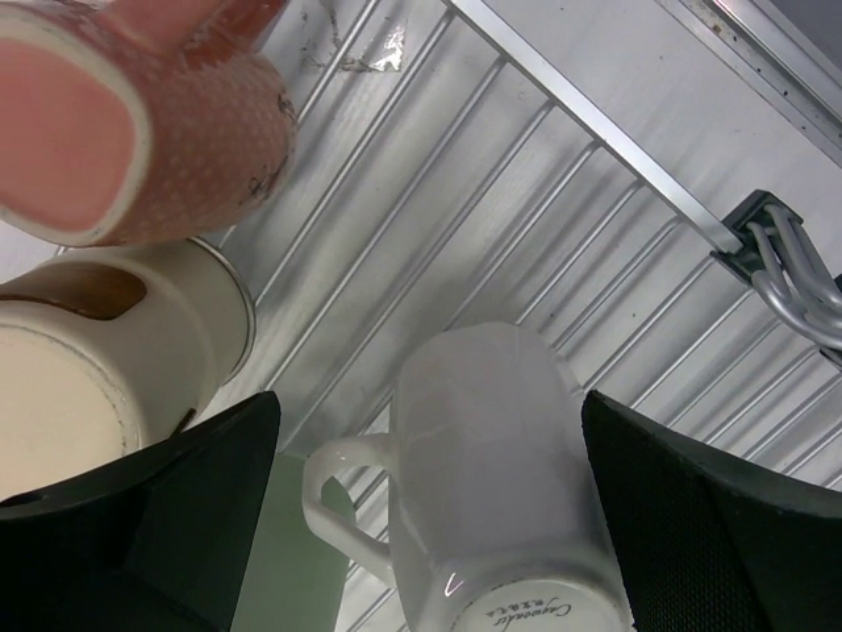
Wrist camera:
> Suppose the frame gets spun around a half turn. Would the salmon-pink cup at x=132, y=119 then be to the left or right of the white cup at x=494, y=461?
right
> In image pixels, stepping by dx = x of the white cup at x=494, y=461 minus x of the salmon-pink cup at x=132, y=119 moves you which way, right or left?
right
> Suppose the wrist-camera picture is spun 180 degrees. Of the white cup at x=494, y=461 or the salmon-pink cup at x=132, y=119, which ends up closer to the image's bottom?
the salmon-pink cup
